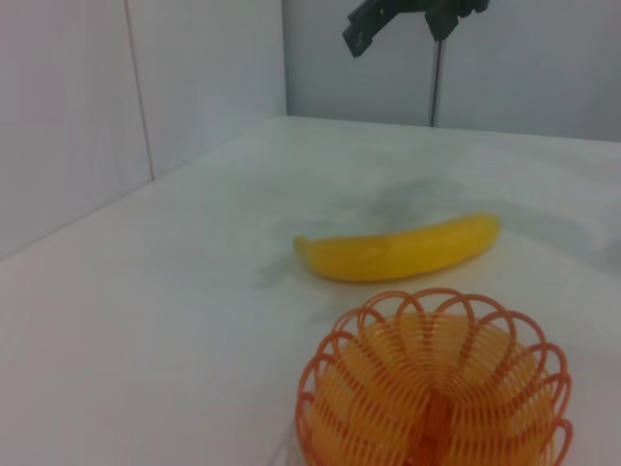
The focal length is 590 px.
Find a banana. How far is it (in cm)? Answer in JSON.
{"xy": [400, 249], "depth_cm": 46.9}
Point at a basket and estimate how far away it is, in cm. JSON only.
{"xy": [435, 387], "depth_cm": 33.7}
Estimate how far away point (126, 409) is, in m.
0.353
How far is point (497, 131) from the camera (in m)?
0.896
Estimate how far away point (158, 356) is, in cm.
39.9
